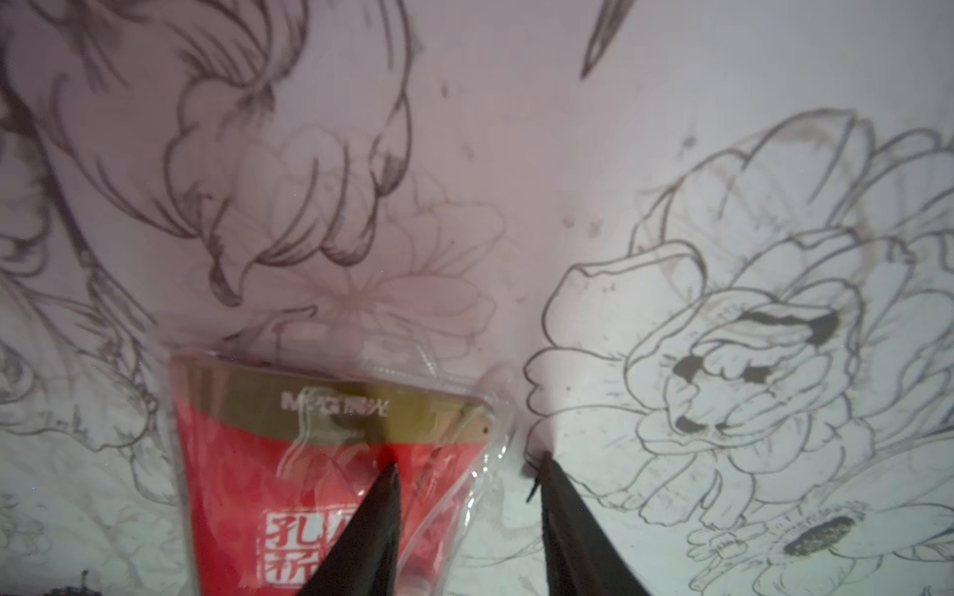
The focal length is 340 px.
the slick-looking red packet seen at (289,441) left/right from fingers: 4.2 centimetres to the left.
